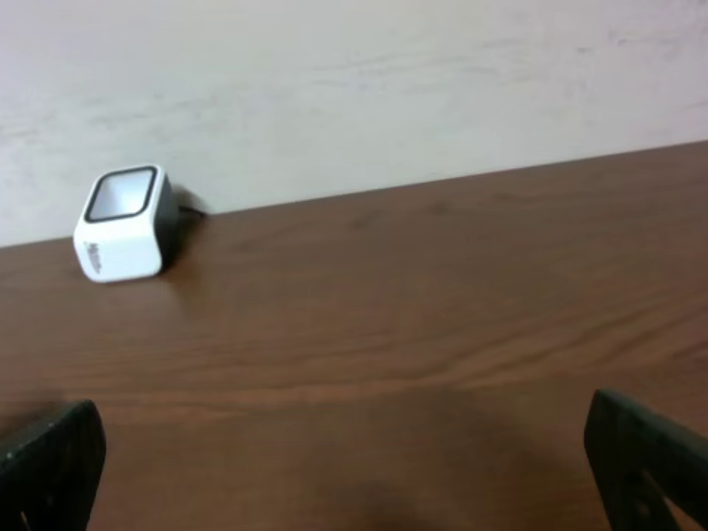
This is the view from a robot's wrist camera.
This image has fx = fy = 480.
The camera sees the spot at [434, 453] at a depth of 27 cm.
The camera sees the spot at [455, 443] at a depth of 28 cm.
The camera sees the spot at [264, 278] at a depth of 46 cm.
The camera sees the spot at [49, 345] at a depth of 42 cm.
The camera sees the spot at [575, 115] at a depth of 56 cm.
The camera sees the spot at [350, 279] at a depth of 44 cm.
